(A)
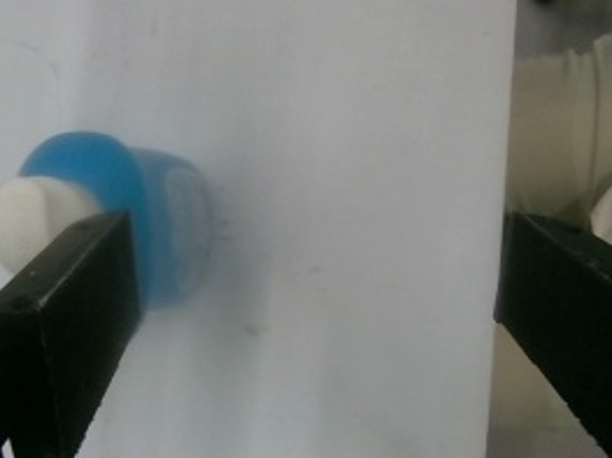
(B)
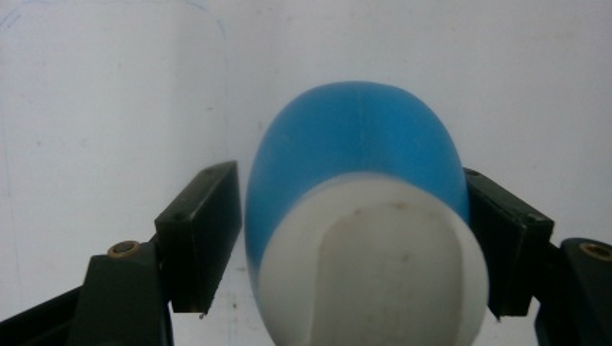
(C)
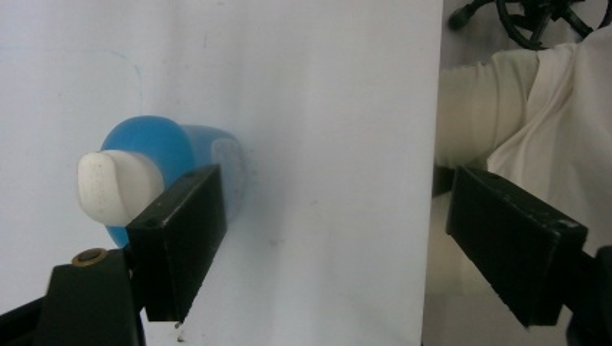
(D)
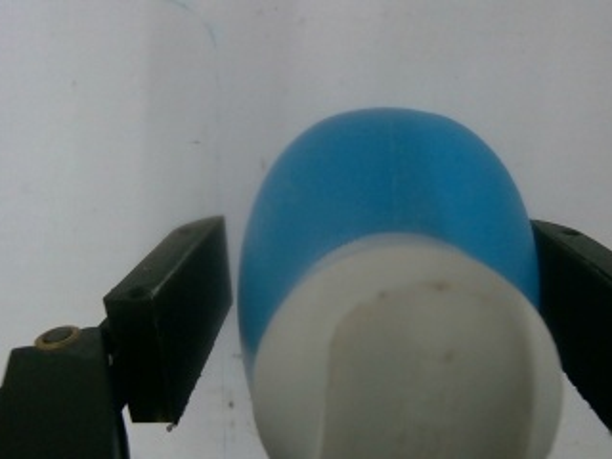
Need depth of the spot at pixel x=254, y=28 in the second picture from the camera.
Measured from the camera, the spot at pixel x=254, y=28 in the second picture is 8.7in away.

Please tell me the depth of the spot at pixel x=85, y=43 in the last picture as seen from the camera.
The estimated depth of the spot at pixel x=85, y=43 in the last picture from the camera is 9.1in.

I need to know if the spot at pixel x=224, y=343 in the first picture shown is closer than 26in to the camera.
yep

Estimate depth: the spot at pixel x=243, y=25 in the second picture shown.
The distance from the camera to the spot at pixel x=243, y=25 in the second picture shown is 8.7in.

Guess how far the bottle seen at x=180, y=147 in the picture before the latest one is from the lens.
The depth of the bottle seen at x=180, y=147 in the picture before the latest one is 6.3in.

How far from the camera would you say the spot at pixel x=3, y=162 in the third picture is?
The camera's distance to the spot at pixel x=3, y=162 in the third picture comes out to 12.3in.

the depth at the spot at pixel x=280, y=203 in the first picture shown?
Relative to the camera, the spot at pixel x=280, y=203 in the first picture shown sits at a depth of 13.3in.

